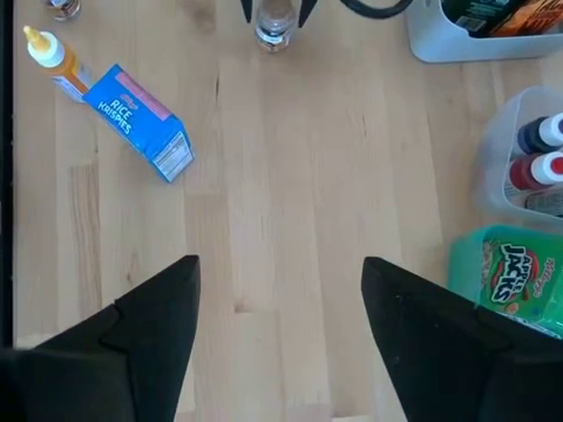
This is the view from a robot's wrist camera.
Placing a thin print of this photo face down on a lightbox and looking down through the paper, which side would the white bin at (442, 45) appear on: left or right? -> Left
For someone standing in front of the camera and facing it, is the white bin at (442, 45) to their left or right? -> Left
